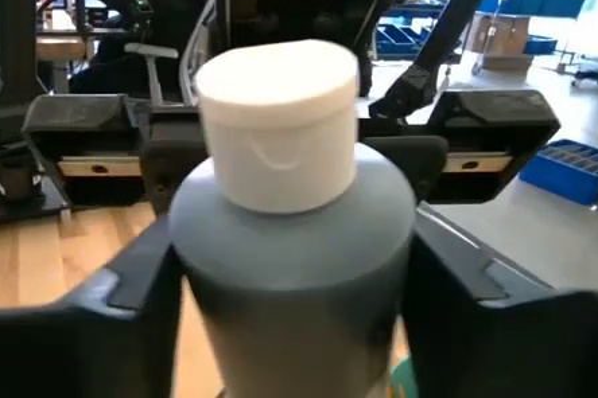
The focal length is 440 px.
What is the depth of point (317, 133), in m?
0.068
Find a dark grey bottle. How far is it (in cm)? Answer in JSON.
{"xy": [296, 274], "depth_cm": 7.1}
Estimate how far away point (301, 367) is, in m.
0.082
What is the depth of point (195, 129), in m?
0.150
